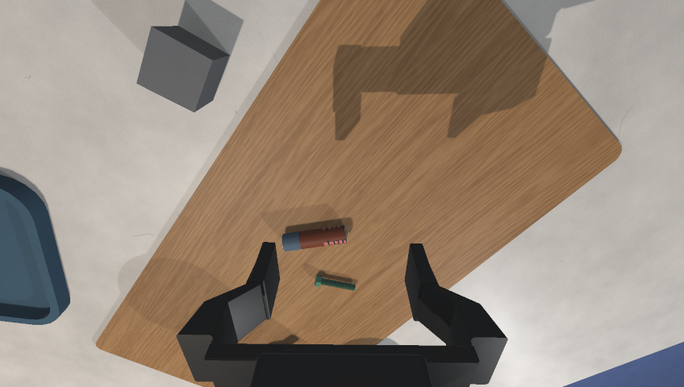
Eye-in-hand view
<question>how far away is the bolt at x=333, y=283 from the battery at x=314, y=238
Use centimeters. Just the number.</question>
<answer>5.7</answer>
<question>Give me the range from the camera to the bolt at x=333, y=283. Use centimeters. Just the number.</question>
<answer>27.1</answer>
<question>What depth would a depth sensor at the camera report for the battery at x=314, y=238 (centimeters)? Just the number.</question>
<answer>23.9</answer>
